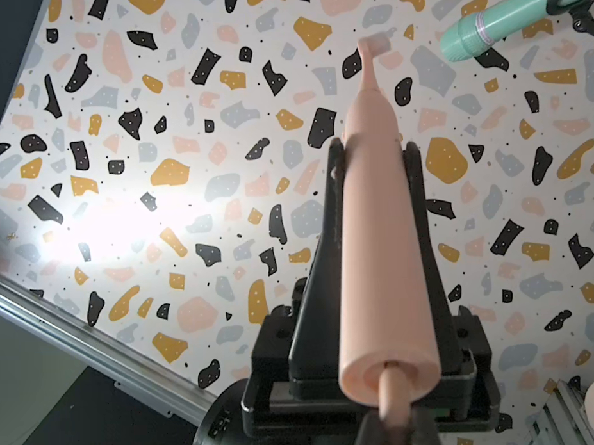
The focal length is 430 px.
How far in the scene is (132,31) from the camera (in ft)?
2.29

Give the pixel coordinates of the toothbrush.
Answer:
[386,239]

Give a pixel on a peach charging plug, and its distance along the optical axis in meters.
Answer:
(393, 395), 0.099 meters

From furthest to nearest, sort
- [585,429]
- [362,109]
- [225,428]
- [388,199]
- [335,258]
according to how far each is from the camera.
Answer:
[585,429] > [225,428] > [362,109] > [335,258] > [388,199]

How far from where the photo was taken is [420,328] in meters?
0.11

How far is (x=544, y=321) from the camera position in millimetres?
573

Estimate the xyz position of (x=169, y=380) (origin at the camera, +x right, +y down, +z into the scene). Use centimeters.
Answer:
(-18.2, 22.1, 74.3)

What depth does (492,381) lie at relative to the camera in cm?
16.9

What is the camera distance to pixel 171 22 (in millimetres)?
676

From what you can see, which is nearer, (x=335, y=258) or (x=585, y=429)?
(x=335, y=258)

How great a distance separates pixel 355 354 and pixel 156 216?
25.99 inches

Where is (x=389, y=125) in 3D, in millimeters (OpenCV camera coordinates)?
(40, -38, 177)

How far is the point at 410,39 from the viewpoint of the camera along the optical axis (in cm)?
57.0

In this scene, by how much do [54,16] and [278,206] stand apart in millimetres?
427

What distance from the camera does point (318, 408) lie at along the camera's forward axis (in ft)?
0.57

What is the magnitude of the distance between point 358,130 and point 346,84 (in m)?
0.46

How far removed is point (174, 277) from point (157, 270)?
0.03 meters

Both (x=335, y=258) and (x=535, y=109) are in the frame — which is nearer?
(x=335, y=258)

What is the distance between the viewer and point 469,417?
16.5 cm
